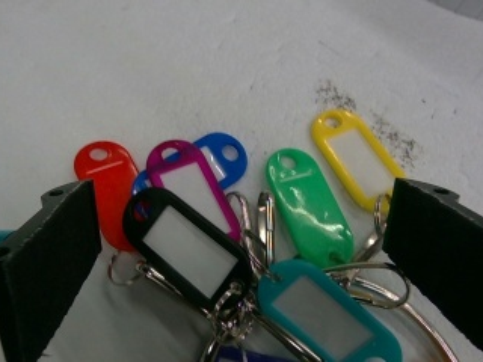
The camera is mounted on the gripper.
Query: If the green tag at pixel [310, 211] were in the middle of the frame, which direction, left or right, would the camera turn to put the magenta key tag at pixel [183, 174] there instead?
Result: Left.
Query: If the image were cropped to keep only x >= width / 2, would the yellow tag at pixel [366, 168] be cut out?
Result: No.
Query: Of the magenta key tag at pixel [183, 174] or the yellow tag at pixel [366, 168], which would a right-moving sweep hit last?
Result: The yellow tag.
